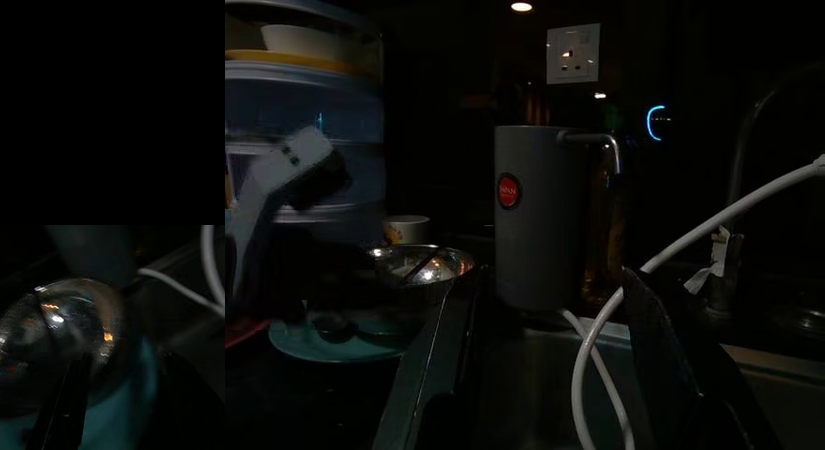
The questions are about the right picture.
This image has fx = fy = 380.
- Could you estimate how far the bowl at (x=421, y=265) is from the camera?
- The distance between the lens and the bowl at (x=421, y=265) is 0.456 m.
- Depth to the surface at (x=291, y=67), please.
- From the viewpoint of this photo, the surface at (x=291, y=67) is 0.511 m away.
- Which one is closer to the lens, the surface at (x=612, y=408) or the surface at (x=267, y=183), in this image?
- Weighing the surface at (x=612, y=408) against the surface at (x=267, y=183) for camera distance, the nearer is the surface at (x=267, y=183).
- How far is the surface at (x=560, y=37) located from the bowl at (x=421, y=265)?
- Between the surface at (x=560, y=37) and the bowl at (x=421, y=265), the distance is 0.378 m.
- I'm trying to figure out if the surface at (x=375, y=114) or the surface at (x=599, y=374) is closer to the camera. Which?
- Of the surface at (x=375, y=114) and the surface at (x=599, y=374), the shallower in depth is the surface at (x=599, y=374).
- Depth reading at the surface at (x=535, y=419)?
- The distance between the camera and the surface at (x=535, y=419) comes out to 0.475 m.
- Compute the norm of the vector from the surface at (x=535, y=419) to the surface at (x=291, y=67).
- As the crow flies, the surface at (x=535, y=419) to the surface at (x=291, y=67) is 0.563 m.
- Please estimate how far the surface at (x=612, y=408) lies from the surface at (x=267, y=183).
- Straight-line distance, the surface at (x=612, y=408) to the surface at (x=267, y=183): 0.426 m.
